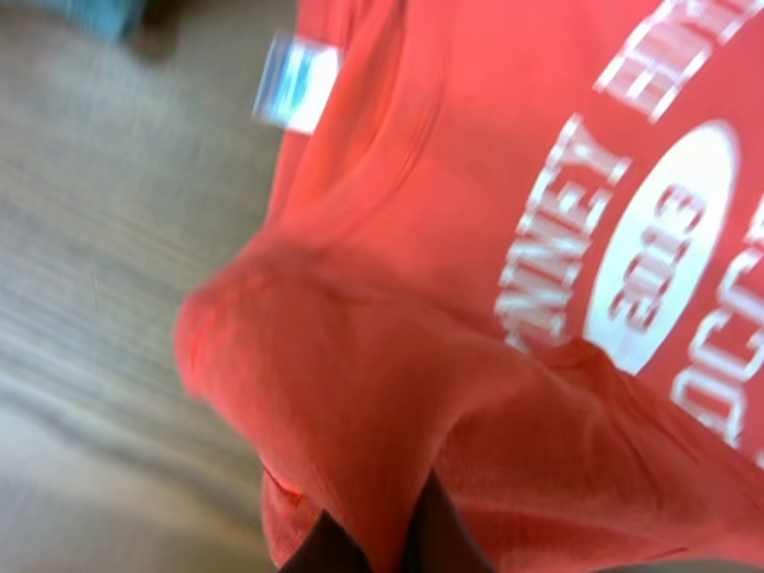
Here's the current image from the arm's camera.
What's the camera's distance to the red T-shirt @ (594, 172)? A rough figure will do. 27 cm
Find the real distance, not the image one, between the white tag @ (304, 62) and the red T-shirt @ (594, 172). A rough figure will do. 15 cm
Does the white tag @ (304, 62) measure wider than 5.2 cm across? no
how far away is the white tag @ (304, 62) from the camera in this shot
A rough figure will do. 24 cm
